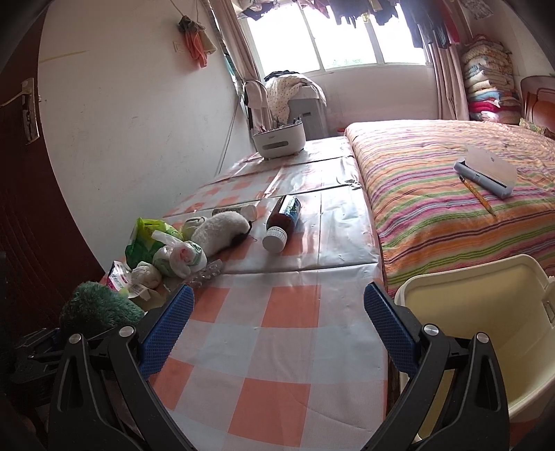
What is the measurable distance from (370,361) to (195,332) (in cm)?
17.9

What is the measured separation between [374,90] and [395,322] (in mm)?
2794

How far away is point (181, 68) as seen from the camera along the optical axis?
2.846 ft

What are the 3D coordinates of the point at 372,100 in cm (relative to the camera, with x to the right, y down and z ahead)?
(112.9, -154.2, 206.8)

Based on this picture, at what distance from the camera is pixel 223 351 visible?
0.177 meters

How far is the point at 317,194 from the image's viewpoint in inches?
16.97

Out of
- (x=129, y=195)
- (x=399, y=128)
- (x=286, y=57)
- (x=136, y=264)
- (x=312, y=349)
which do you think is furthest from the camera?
(x=286, y=57)

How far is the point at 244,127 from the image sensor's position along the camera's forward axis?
155.7 centimetres

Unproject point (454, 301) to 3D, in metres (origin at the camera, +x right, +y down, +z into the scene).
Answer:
(0.190, 0.080, 0.162)

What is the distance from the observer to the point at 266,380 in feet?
0.469

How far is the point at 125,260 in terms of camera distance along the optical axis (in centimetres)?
41.5

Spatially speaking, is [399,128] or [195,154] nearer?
[399,128]

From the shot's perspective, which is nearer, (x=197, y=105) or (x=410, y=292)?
(x=410, y=292)

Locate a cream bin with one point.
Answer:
(511, 312)

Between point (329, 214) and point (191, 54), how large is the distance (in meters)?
1.349

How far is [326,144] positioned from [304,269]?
0.729 metres

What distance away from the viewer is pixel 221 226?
323 mm

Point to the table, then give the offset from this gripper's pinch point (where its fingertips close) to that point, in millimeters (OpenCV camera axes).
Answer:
[277,347], offset (-2, 70, 41)

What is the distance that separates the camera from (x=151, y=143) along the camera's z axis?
744mm
